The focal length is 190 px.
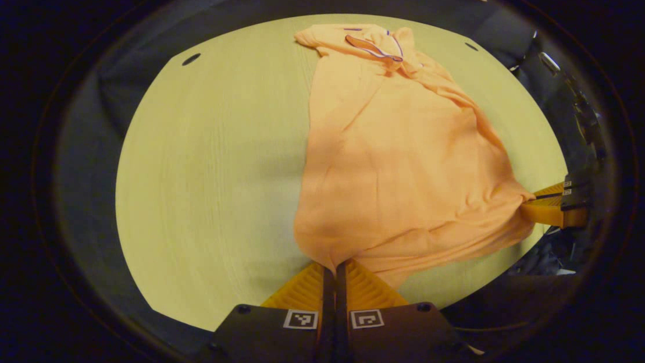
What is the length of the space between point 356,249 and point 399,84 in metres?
0.268

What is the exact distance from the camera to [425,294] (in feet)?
0.512

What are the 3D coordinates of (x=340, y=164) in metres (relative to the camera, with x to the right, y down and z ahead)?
(0.020, -0.021, 0.204)

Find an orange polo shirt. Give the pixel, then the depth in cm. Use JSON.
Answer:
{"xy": [392, 160], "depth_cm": 20.4}

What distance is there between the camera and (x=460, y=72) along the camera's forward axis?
0.260 m

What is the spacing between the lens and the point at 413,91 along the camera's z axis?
0.760 feet

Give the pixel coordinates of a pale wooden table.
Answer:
[211, 172]

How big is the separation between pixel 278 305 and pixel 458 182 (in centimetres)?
24.0

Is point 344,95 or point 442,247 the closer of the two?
point 442,247

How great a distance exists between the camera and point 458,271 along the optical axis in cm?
15.9

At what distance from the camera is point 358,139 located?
0.694 feet

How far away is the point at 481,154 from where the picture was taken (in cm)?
20.4

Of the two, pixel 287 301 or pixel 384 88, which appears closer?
pixel 287 301

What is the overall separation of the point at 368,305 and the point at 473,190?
217 mm

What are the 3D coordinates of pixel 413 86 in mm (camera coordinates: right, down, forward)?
(142, -171, 233)

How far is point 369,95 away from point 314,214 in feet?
0.631

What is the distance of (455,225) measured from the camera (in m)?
0.178

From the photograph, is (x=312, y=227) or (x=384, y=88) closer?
(x=312, y=227)

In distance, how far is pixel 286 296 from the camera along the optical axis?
91 mm
